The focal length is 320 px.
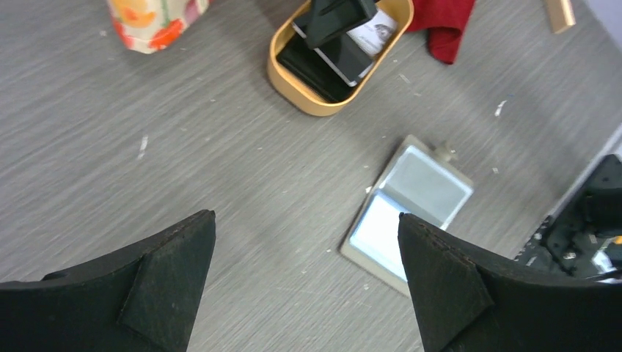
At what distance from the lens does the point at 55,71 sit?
0.297 meters

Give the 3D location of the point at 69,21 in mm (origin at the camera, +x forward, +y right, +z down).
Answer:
(307, -236, -153)

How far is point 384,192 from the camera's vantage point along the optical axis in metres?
0.358

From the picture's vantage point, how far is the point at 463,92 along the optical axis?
1.377ft

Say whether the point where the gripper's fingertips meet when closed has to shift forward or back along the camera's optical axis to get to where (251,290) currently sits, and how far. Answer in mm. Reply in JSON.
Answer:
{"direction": "forward", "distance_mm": 164}

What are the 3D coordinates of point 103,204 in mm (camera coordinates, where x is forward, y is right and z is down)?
(291, -193, 24)

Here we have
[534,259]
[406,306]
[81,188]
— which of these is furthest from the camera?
[534,259]

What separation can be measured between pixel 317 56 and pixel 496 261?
1.056 feet

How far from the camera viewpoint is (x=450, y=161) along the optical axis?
398mm

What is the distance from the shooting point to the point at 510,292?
64 millimetres

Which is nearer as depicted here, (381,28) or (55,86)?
(55,86)

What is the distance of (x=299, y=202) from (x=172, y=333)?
0.242 meters

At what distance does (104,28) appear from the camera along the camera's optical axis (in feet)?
1.031

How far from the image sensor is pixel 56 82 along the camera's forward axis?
0.296 metres

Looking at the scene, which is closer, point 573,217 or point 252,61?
point 252,61

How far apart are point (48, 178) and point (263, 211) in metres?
0.197

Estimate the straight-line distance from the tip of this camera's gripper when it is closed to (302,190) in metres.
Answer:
0.193

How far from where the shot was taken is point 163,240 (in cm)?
10.1

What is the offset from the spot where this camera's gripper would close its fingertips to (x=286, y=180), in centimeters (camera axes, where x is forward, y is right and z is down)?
(19.0, -2.4, -1.6)

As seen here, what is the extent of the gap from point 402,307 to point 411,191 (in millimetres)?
130

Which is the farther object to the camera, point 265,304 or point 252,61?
point 252,61

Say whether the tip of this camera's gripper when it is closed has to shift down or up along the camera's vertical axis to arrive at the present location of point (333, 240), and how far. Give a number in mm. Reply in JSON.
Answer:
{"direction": "down", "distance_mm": 49}

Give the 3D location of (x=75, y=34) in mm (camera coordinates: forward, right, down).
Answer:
(306, -230, -141)

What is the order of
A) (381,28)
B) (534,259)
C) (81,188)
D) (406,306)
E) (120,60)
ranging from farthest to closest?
(534,259) > (381,28) > (406,306) > (120,60) > (81,188)

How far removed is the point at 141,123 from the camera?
310 millimetres

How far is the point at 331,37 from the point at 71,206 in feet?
0.931

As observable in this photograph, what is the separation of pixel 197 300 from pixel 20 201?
26.0cm
